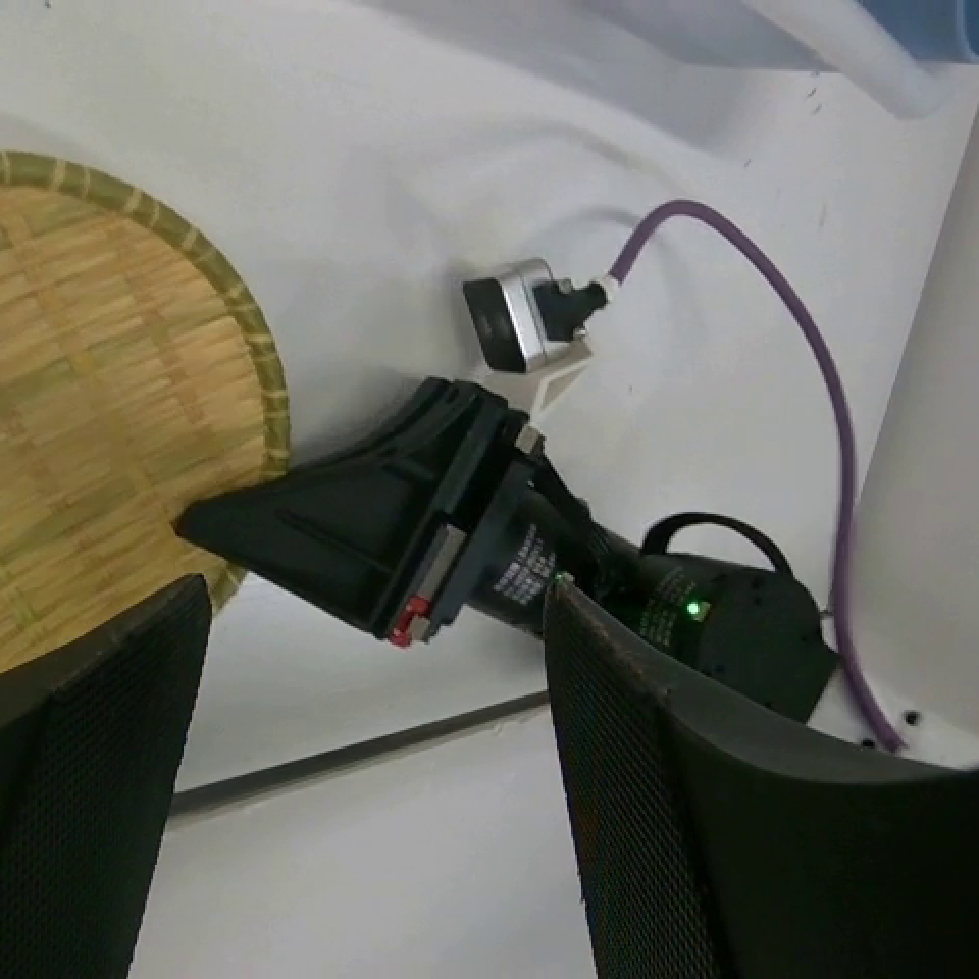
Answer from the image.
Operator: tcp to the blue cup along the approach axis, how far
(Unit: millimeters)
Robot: 246
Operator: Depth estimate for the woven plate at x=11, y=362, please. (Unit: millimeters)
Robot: 246
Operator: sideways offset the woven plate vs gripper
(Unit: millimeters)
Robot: left: 116
